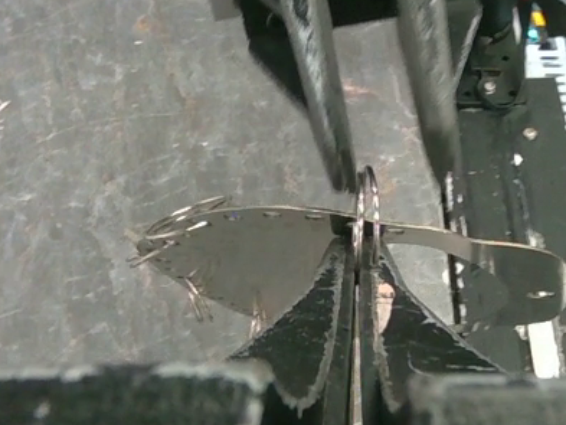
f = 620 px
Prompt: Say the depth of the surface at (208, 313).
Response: 46.2 cm

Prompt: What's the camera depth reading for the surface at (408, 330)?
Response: 9.1 cm

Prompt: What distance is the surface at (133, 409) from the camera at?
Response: 3.4 cm

